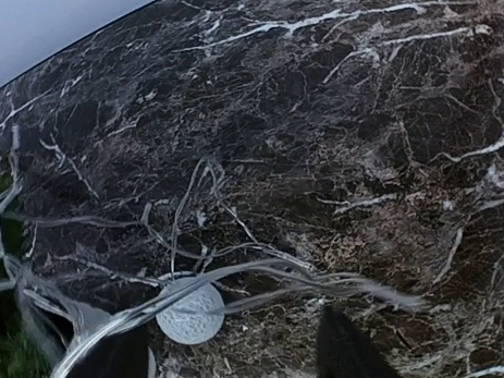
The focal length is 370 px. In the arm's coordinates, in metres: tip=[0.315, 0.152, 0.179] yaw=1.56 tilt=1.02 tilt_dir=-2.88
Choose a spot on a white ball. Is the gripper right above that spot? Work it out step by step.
White ball: pixel (184, 320)
Spot straight below the gripper: (333, 328)
Gap right in the picture ≈ -0.118 m
Gap up in the picture ≈ 0.010 m
Picture right, in the arm's axes = (cos(yaw), sin(yaw)) = (cos(1.56), sin(1.56)) = (0.011, 1.000)
Picture up, in the arm's axes = (-sin(yaw), cos(yaw)) = (-1.000, 0.011)
Move = gap right · picture right + gap up · picture up = -0.118 · (0.011, 1.000) + 0.010 · (-1.000, 0.011) = (-0.011, -0.118) m
New position = tip + move = (0.315, 0.152) + (-0.011, -0.118) = (0.304, 0.034) m
Length of the move = √((-0.011)² + (-0.118)²) = 0.119 m
Lined up (within 0.02 m)? 0.119 ≥ 0.02, so no
